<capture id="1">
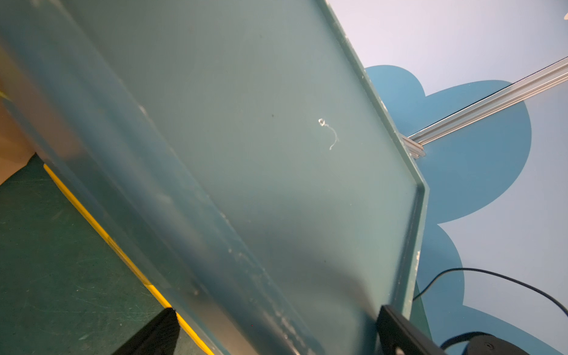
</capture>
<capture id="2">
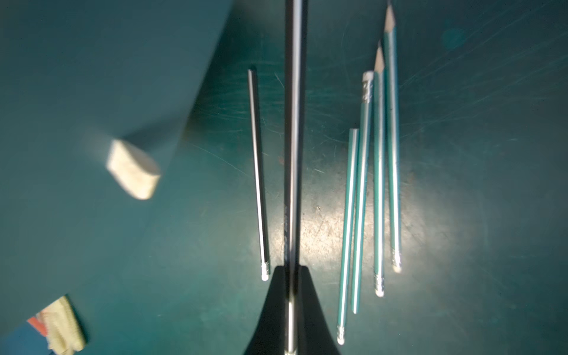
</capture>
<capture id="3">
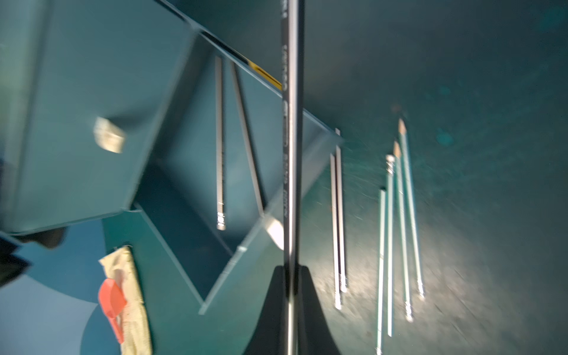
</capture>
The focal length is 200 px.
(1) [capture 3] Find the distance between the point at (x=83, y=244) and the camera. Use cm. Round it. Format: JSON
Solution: {"answer_cm": 53}
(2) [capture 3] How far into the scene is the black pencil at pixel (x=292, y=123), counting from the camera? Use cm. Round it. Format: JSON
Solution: {"answer_cm": 7}
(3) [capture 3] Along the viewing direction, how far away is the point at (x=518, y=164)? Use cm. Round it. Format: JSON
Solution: {"answer_cm": 18}
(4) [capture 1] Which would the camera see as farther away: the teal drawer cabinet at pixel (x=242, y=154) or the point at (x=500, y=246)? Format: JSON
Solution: {"answer": "point at (x=500, y=246)"}
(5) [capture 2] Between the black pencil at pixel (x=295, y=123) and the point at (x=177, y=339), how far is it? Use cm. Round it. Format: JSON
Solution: {"answer_cm": 35}
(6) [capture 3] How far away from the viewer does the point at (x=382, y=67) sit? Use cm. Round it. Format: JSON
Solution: {"answer_cm": 23}
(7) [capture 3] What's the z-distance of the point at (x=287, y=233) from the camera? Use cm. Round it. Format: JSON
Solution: {"answer_cm": 8}
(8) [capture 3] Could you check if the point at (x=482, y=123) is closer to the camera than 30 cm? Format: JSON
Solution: {"answer": true}
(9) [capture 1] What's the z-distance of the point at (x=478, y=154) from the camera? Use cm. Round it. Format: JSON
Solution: {"answer_cm": 57}
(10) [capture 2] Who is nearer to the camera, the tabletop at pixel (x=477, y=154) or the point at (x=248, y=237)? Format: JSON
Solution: {"answer": "tabletop at pixel (x=477, y=154)"}
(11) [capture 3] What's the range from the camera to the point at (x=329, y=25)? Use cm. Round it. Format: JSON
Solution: {"answer_cm": 26}
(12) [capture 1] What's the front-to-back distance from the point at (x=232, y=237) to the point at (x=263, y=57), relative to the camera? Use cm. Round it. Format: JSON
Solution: {"answer_cm": 3}
